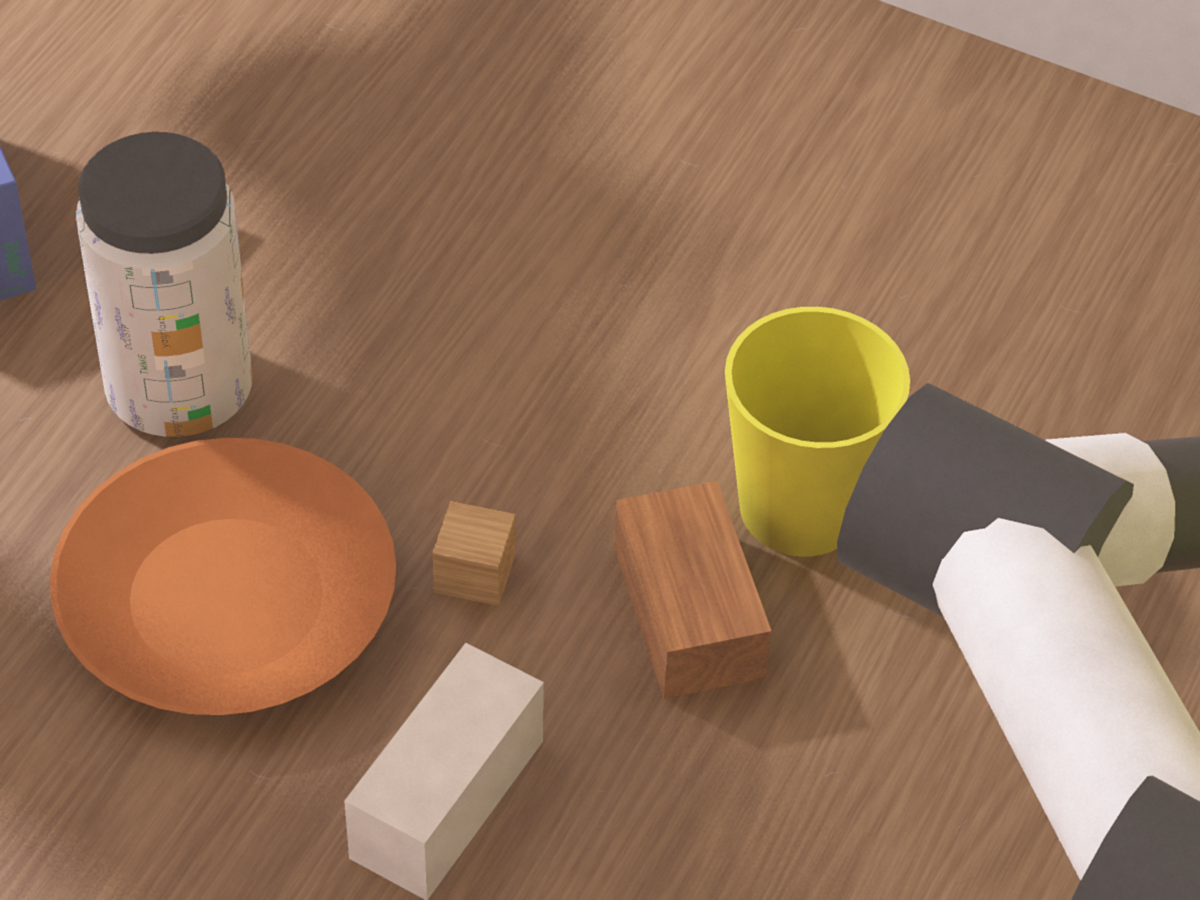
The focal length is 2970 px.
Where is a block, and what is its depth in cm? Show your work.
Pixel: (691, 589)
Edge pixels: (660, 492), (724, 685)
Apparent size = √((724 - 660)² + (685 - 492)²) = 203 px
Real size ≈ 9.7 cm
Distance from the camera = focal length · real size / apparent size = 2970 · 9.7 / 203 = 141.9 cm
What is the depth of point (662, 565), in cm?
137.2
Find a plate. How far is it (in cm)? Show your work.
Pixel: (222, 576)
Edge pixels: (50, 576), (394, 576)
Apparent size = 394 - 50 = 344 px
Real size ≈ 16.0 cm
Distance from the camera = focal length · real size / apparent size = 2970 · 16.0 / 344 = 138.1 cm
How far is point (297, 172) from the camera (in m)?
1.577
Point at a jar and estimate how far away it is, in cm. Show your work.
Pixel: (165, 283)
Edge pixels: (88, 292), (241, 275)
Apparent size = √((241 - 88)² + (292 - 275)²) = 154 px
Real size ≈ 7.2 cm
Distance from the camera = focal length · real size / apparent size = 2970 · 7.2 / 154 = 138.9 cm
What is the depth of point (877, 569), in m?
1.138
